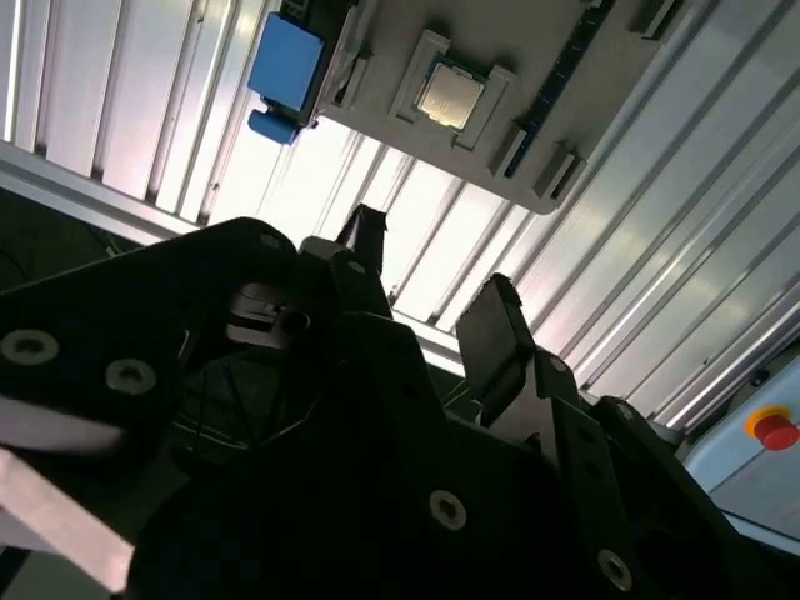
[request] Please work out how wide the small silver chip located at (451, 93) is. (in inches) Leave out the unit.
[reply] 1.3
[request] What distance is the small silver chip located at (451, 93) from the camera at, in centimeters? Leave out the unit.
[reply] 30.7
